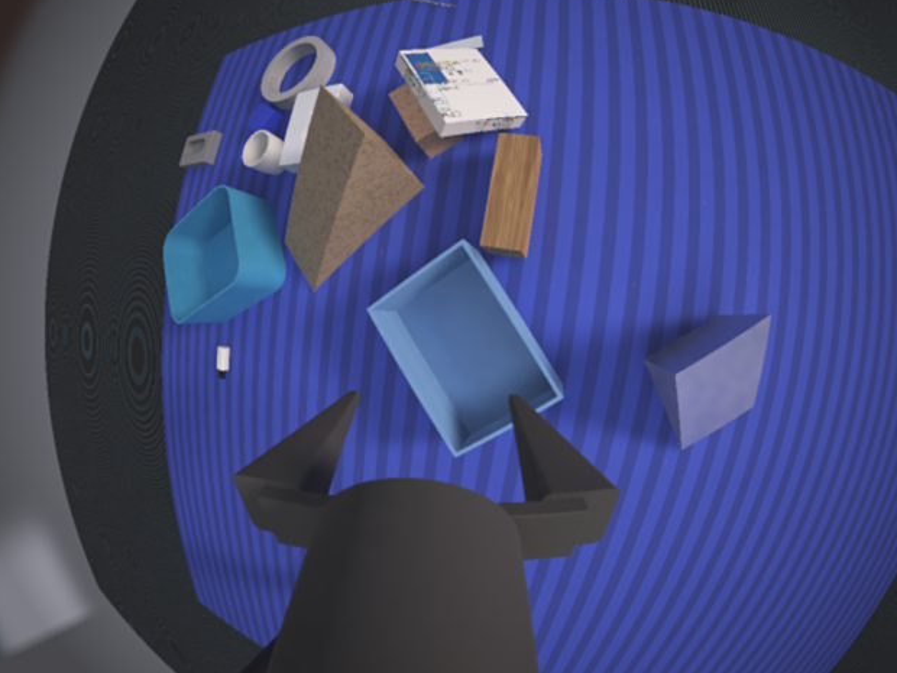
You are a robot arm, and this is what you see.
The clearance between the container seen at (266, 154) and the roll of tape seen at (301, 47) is 0.05 meters.
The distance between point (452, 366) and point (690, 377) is 0.19 meters.
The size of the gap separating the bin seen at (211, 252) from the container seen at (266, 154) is 0.03 meters.
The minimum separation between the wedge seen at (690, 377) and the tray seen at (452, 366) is 0.07 meters.
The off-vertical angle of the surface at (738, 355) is 46°.
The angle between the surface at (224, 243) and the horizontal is 0°.
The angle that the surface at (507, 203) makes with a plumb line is 90°.
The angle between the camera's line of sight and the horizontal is 73°.
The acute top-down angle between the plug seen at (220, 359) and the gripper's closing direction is 81°.
